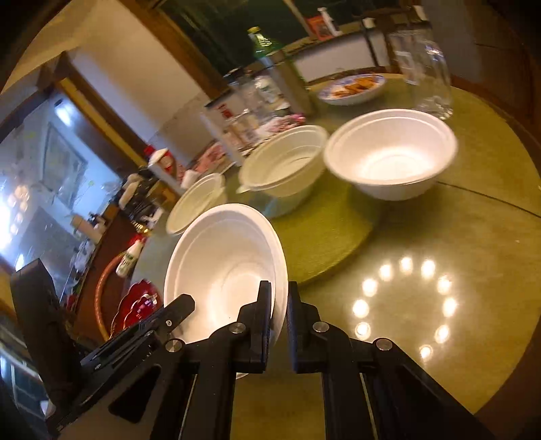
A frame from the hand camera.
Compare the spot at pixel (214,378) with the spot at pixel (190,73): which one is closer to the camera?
spot at pixel (214,378)

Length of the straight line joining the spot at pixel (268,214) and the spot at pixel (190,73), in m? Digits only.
1.661

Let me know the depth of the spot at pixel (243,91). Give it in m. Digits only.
0.511

